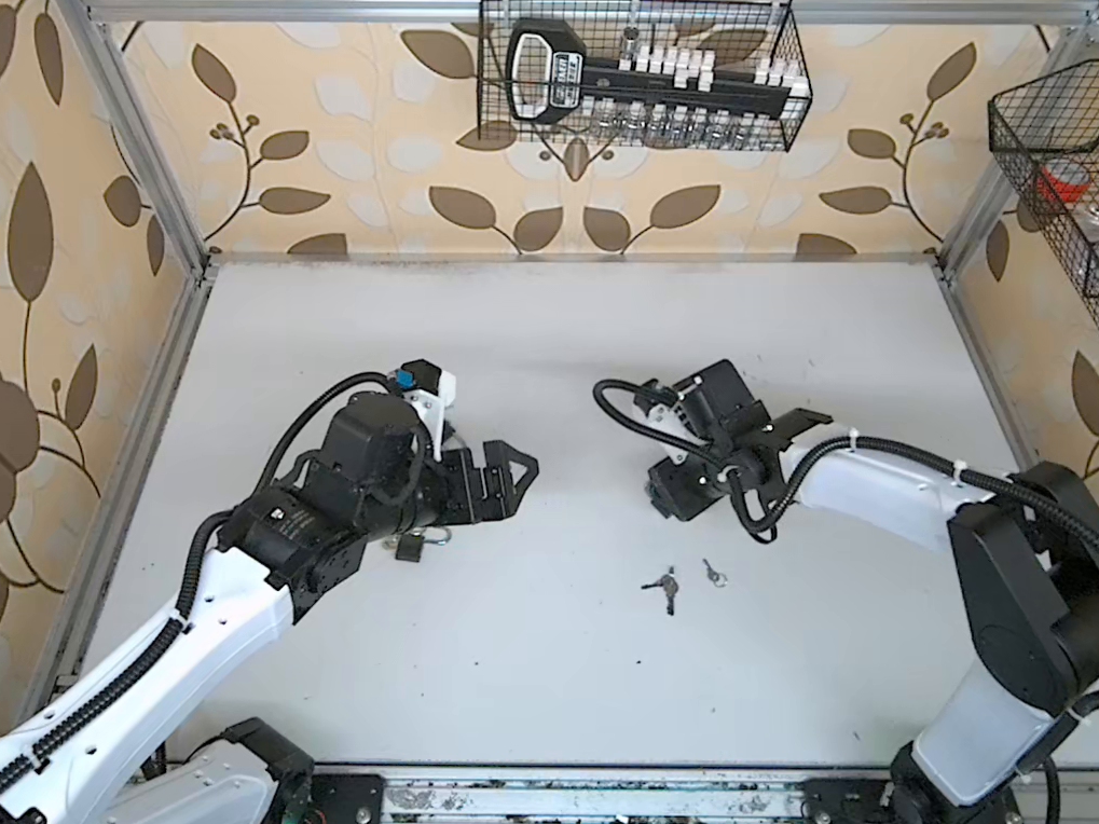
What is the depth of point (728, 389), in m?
0.76
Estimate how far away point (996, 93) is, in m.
0.86
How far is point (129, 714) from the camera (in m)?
0.44
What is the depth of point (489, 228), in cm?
123.7
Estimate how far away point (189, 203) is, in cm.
120.5
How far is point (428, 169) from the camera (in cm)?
114.3
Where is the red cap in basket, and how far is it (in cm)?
(1062, 180), 89.3 cm
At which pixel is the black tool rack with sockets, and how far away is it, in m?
(650, 94), 0.867 m
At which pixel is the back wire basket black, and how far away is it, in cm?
(573, 56), 84.0 cm
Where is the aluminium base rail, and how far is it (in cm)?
(529, 822), 76.0 cm
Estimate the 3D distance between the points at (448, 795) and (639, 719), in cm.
21.1
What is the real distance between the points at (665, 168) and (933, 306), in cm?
45.7
